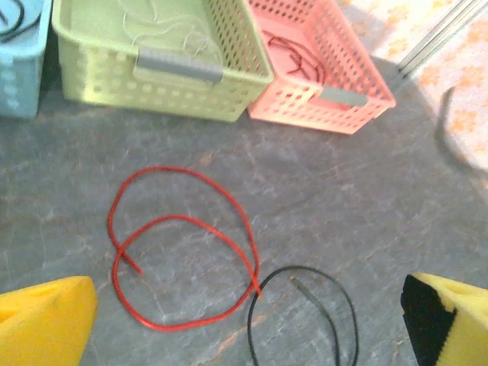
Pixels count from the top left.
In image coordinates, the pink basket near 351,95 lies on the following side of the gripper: right.
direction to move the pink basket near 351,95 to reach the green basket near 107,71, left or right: left
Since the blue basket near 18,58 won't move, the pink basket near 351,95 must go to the left in the image to meet it.
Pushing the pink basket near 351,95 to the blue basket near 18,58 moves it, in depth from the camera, closer
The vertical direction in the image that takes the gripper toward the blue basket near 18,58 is up.
